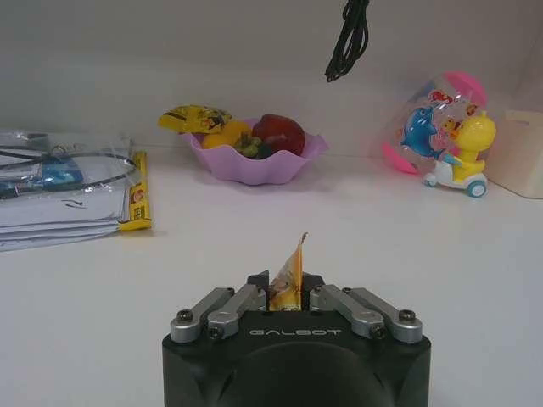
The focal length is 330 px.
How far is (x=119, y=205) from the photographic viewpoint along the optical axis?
337mm

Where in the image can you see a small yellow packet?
[288,275]

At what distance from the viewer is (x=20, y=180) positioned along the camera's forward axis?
0.337 metres

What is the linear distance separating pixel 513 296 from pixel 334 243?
0.524 ft

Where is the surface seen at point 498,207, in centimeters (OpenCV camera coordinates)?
(33.5, 0.2, 47.7)

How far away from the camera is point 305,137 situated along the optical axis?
511 millimetres

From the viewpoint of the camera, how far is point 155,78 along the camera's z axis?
0.533 meters

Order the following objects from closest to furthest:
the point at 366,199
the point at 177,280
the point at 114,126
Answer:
the point at 177,280 < the point at 366,199 < the point at 114,126

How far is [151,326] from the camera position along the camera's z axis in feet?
0.709

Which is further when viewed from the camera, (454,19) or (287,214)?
(454,19)

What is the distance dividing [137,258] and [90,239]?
5.5 cm

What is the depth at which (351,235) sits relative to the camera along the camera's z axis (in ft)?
1.168

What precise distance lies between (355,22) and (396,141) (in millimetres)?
286

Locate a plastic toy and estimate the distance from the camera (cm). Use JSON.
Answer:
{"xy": [445, 140], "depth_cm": 51.9}

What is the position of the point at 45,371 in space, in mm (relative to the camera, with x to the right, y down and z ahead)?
(-121, 90, 180)

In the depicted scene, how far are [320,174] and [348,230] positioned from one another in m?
0.184

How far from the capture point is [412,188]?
512 millimetres

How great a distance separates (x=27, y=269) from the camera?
0.830ft

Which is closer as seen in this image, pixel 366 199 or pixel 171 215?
pixel 171 215
